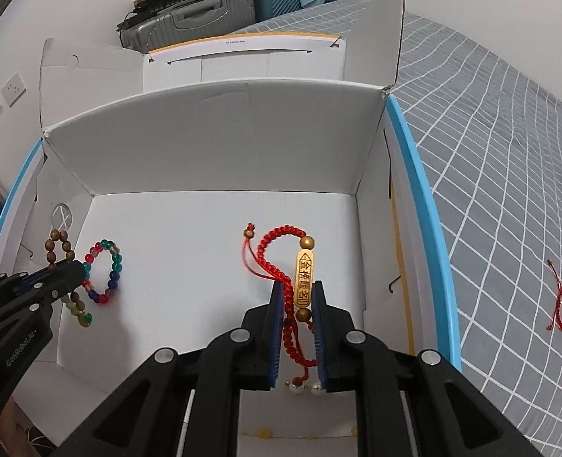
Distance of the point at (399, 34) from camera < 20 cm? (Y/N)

Y

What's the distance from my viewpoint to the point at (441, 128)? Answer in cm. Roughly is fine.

31 cm

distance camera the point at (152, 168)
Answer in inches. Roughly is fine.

8 in

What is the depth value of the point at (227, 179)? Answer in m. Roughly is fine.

0.23 m

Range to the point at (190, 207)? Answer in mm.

235 mm

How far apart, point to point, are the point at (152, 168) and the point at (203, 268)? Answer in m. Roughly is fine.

0.11 m

